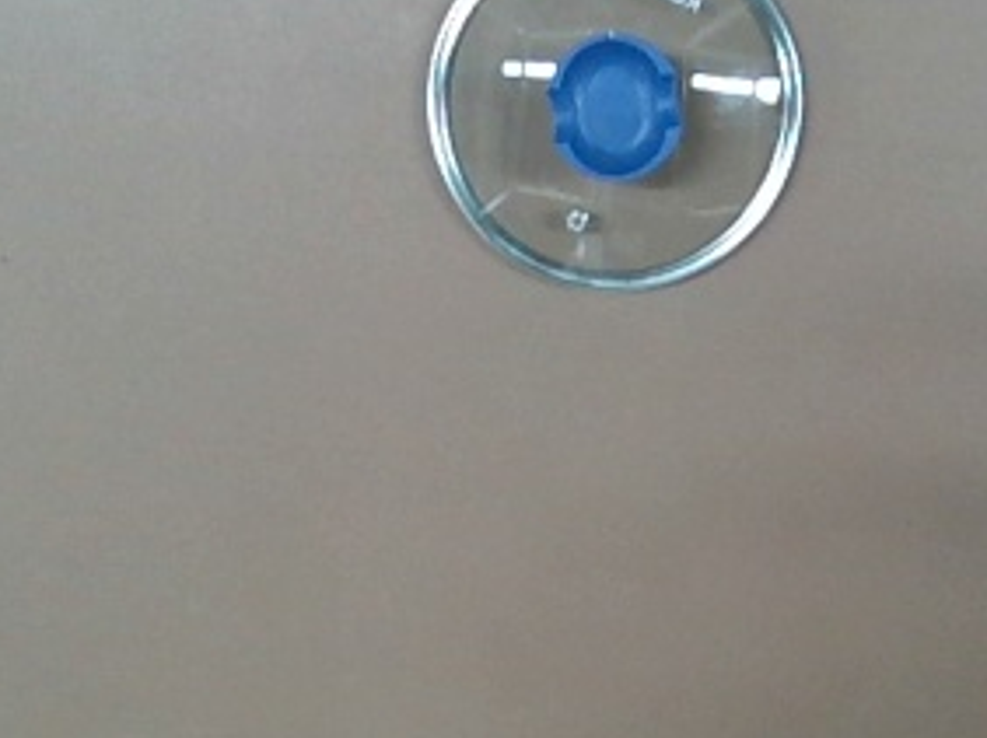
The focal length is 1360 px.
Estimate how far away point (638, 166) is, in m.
0.587
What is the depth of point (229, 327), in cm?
65.9
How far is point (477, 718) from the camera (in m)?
0.704
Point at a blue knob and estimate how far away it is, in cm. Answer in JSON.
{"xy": [614, 92], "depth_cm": 58.0}
